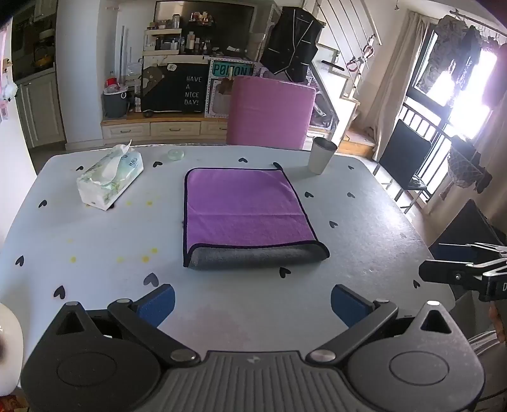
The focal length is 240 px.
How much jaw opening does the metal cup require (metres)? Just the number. 0.068
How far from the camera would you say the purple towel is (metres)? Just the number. 0.567
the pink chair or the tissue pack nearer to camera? tissue pack
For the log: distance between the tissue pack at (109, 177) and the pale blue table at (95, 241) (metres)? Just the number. 0.151
